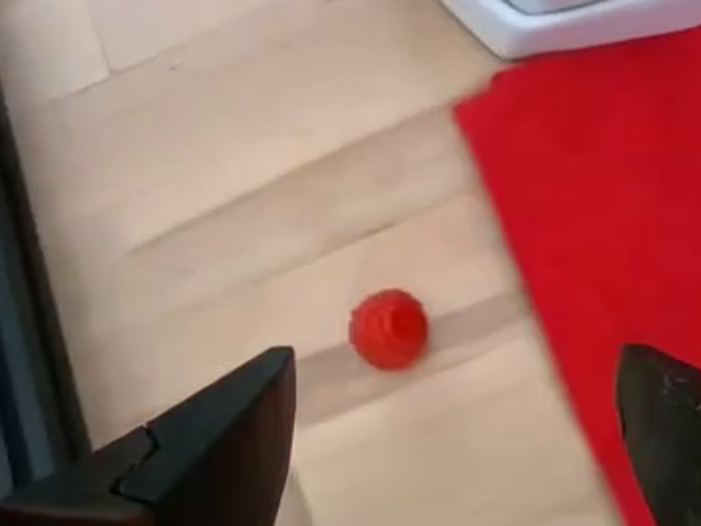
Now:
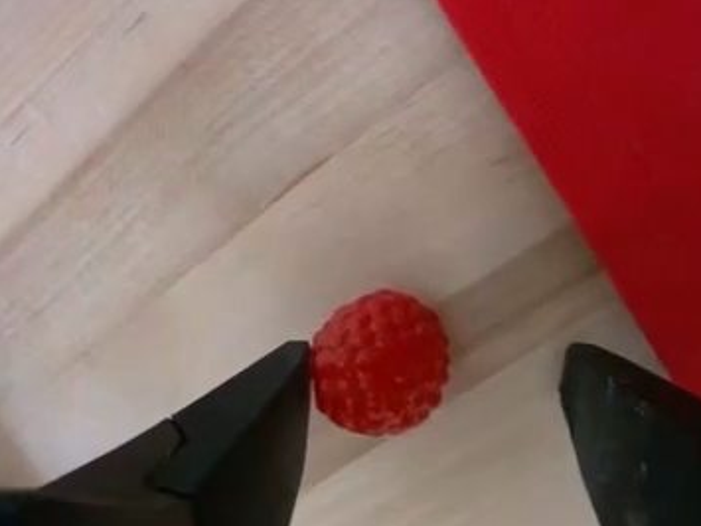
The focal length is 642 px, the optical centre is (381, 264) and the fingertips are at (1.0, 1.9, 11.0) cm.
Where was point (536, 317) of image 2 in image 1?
[489, 336]
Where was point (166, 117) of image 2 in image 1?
[302, 183]
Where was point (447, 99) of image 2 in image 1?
[467, 208]
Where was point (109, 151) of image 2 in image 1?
[260, 193]
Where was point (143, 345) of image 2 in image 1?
[241, 305]
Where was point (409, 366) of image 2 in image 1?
[414, 340]
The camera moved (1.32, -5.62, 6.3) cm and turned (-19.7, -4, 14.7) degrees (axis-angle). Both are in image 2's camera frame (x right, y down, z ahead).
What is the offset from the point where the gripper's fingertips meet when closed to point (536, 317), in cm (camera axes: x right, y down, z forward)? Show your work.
Same point in image 1: (489, 336)
Lens distortion: small
Without the rotation = (489, 336) rotated by (19.7, 4, -14.7) degrees = (526, 76)
Parallax in y = 76 - 317 = -241 px
Pixels from centre = 76 - 264 = -188 px
Depth = (focal length * move down - pixels from centre * move ahead) / parallax = (642 * (-5.62) - (-188) * 6.3) / (-241) = (-3608.04 - (-1184.4)) / (-241) = -2423.64 / (-241) = 10.1 cm
Right of the camera = (x - centre x) * depth / focal length = (536 - 381) * 10.1 / 642 = 2.4 cm
Down from the camera = (y - centre y) * depth / focal length = (317 - 264) * 10.1 / 642 = 0.8 cm
From the fingertips = (right, down, depth) - fingertips = (2.4, 0.8, 10.1) - (1.0, 1.9, 11.0) = (1.4, -1.1, -0.9) cm
Would the fingertips close on that exact spot? maybe
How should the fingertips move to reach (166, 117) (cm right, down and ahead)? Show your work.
Same point in image 1: (302, 183)
Lens distortion: small
Without the rotation = (302, 183) rotated by (19.7, 4, -14.7) degrees = (291, -37)
Parallax in y = -37 - 117 = -154 px
Pixels from centre = -37 - 264 = -301 px
Depth = (focal length * move down - pixels from centre * move ahead) / parallax = (642 * (-5.62) - (-301) * 6.3) / (-154) = (-3608.04 - (-1896.3)) / (-154) = -1711.74 / (-154) = 11.1 cm
Right of the camera = (x - centre x) * depth / focal length = (166 - 381) * 11.1 / 642 = -3.7 cm
Down from the camera = (y - centre y) * depth / focal length = (117 - 264) * 11.1 / 642 = -2.5 cm
From the fingertips = (right, down, depth) - fingertips = (-3.7, -2.5, 11.1) - (1.0, 1.9, 11.0) = (-4.7, -4.4, 0.1) cm
Would the fingertips close on that exact spot? no
